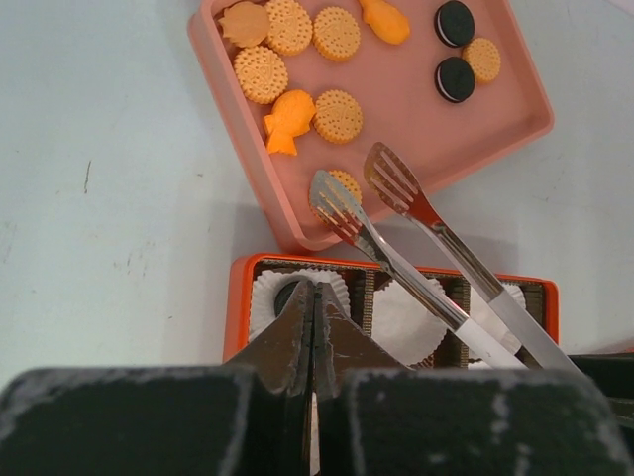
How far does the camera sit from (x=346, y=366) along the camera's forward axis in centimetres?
7.8

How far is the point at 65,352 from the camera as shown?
305 millimetres

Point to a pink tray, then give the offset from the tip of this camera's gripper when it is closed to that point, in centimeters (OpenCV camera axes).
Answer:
(452,129), offset (14.4, -13.3, 29.9)

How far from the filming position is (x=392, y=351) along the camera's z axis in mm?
401

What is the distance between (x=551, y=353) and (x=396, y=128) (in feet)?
0.822

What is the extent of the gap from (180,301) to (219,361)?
0.058 meters

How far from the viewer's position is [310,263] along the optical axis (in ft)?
1.109

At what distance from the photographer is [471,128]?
45.9 centimetres

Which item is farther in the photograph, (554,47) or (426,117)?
(554,47)

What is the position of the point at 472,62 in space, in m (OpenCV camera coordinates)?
(0.166, -0.187, 0.453)

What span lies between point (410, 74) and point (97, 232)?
0.327m

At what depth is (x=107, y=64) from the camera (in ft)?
1.095

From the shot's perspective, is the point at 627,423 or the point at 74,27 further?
the point at 74,27

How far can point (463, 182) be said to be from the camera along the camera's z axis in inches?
18.23

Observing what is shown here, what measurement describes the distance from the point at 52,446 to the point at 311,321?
0.252 feet

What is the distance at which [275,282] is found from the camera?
355mm

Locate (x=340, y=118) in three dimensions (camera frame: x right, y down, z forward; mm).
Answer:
(21, -107, 382)

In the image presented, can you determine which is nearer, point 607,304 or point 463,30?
point 463,30

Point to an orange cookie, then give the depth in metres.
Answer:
(347, 181), 0.378 metres

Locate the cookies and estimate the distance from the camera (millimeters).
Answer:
[339,114], 382 millimeters
